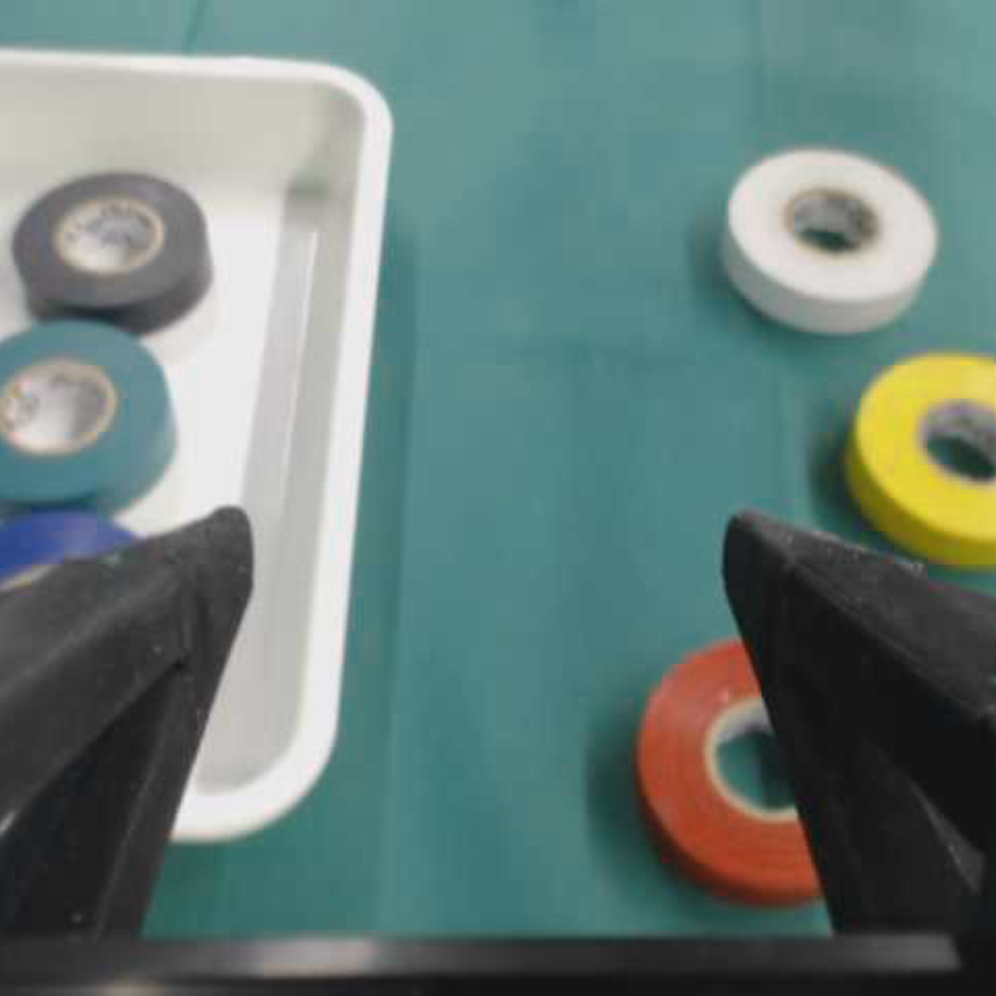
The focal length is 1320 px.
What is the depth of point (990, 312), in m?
0.48
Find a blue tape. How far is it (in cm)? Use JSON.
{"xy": [50, 538], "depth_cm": 39.1}
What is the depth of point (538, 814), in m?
0.37
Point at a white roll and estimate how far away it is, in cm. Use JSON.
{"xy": [831, 243], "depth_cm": 50.0}
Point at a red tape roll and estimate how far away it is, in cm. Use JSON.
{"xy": [748, 851], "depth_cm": 35.2}
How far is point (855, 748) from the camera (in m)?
0.14
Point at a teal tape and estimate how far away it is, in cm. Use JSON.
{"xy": [61, 416], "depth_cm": 43.6}
